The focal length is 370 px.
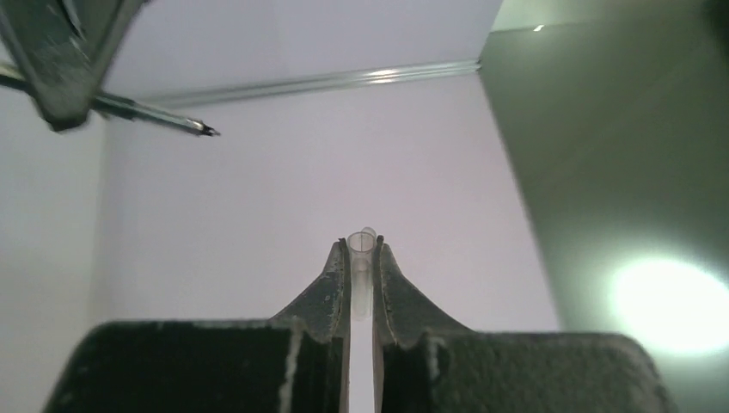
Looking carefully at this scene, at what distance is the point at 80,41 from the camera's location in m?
0.152

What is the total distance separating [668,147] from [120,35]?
4.064 feet

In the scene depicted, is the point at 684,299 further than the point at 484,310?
Yes

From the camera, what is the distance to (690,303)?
0.843 metres

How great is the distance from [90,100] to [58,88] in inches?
0.42

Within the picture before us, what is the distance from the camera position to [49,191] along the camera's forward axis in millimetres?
651

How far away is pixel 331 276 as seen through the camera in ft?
0.344

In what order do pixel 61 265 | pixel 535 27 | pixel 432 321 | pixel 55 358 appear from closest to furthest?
pixel 432 321
pixel 55 358
pixel 61 265
pixel 535 27

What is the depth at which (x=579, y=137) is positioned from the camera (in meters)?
0.988

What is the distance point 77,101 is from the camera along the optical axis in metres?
0.152

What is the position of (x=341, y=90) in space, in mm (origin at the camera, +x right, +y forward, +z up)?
(-67, 953, 298)

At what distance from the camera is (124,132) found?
893 millimetres

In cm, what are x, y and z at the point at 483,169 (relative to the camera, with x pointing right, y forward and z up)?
(27.6, 88.1, 8.9)

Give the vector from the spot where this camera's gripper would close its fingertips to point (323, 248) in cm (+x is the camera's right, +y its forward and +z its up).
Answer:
(-9.5, 66.8, -7.4)

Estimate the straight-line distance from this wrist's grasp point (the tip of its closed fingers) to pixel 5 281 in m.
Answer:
0.668

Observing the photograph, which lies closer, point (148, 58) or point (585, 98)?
point (148, 58)

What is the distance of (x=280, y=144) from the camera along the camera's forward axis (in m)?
0.898

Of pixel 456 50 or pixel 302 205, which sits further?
pixel 456 50

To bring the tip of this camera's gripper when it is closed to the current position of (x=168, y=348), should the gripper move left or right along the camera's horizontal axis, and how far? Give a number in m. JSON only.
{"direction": "left", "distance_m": 0.016}

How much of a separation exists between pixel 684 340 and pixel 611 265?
8.18 inches

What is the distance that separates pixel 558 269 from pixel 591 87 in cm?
55.6

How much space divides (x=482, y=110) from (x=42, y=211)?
938mm

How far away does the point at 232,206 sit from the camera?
33.21 inches

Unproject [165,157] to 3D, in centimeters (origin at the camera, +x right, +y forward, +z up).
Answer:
(-48.1, 87.7, 11.6)

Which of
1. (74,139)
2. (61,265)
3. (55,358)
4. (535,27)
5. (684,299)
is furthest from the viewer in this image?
(535,27)

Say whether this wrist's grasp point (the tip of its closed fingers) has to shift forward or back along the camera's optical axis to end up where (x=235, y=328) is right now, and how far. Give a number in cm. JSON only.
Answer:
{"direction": "back", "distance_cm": 11.5}

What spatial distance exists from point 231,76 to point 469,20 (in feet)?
1.917
